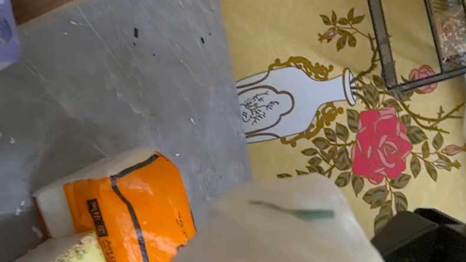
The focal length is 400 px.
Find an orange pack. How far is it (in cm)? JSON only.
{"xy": [132, 205], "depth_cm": 29.1}
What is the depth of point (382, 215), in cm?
71.4
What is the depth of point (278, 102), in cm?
77.9
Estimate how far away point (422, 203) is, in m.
0.69
